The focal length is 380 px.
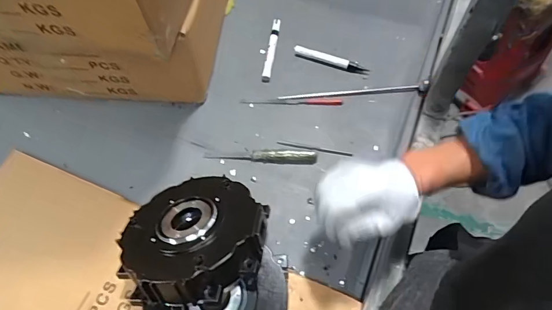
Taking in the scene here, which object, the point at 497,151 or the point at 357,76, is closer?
the point at 497,151

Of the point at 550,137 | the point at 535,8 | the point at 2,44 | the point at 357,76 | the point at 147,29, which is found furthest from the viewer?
the point at 535,8

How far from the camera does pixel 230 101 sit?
2.099 ft

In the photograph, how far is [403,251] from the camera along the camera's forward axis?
0.52m

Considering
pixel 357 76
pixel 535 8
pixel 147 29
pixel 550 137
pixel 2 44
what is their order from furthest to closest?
pixel 535 8 → pixel 357 76 → pixel 2 44 → pixel 147 29 → pixel 550 137

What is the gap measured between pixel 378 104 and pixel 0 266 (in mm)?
621

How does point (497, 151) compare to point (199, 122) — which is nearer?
point (497, 151)

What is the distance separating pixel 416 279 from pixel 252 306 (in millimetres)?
187

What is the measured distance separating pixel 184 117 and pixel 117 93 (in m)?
0.12

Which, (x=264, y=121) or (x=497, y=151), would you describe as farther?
(x=264, y=121)

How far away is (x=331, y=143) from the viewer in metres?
0.60

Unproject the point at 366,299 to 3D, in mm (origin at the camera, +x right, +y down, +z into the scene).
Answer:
(118, 189, 489)

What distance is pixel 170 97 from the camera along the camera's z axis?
0.62m

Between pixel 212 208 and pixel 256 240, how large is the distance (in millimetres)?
75

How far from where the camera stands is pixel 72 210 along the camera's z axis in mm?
546

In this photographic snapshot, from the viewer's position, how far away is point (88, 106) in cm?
65.3

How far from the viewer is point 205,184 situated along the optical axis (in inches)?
20.05

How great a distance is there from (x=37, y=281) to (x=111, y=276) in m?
0.10

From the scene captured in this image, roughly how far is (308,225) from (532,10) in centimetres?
107.5

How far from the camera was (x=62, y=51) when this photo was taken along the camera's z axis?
1.784 feet

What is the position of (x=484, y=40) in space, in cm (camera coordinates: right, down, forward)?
(28.6, -15.7, 51.8)

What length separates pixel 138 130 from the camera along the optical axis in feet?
2.07

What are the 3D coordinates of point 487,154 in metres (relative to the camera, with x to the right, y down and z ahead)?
(0.222, 0.000, 0.395)
